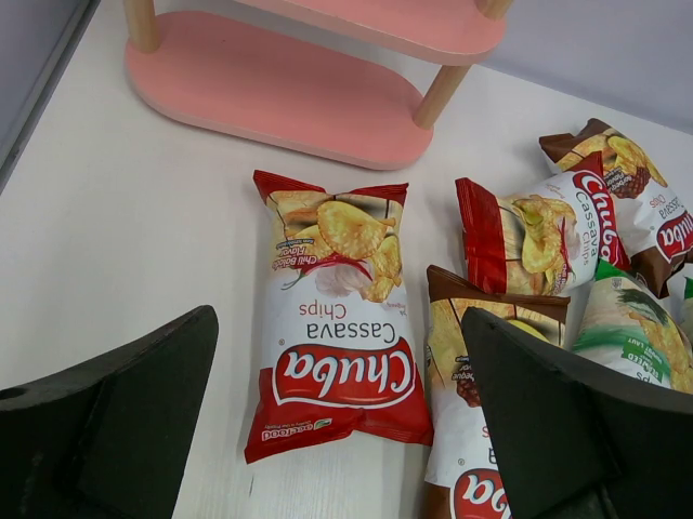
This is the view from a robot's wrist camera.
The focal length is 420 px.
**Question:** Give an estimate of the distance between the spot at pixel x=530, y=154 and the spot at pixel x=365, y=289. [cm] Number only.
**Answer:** 43.0

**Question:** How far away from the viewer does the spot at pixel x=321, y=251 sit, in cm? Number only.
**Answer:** 39.5

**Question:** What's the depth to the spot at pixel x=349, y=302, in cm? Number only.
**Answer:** 38.4

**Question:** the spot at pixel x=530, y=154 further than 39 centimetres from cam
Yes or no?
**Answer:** Yes.

